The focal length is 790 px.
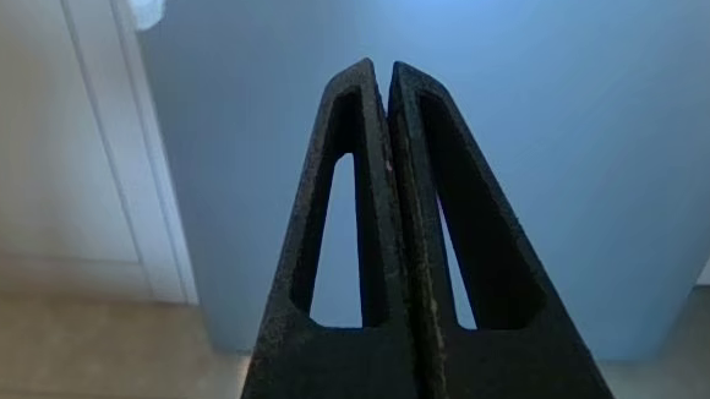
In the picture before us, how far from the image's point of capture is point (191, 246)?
3.146ft

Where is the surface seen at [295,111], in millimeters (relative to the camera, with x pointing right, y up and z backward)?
(-59, 88, -777)

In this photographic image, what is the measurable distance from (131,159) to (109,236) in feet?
0.564

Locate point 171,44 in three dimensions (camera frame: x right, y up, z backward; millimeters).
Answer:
(-169, 144, -719)

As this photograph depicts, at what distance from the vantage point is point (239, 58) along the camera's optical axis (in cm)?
72.8

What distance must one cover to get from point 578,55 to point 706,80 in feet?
0.414

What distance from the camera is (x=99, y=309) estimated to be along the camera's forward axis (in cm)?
121.5

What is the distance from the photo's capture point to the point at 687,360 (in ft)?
3.855

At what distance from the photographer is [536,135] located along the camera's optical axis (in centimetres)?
80.1

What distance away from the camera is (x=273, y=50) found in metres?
0.722

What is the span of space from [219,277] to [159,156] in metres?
0.170

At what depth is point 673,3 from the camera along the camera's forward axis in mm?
675

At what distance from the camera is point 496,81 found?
745mm

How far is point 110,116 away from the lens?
916 mm

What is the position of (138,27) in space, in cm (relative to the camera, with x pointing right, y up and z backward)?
(-19.6, 15.7, -70.4)

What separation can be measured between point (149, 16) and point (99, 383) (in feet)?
2.099
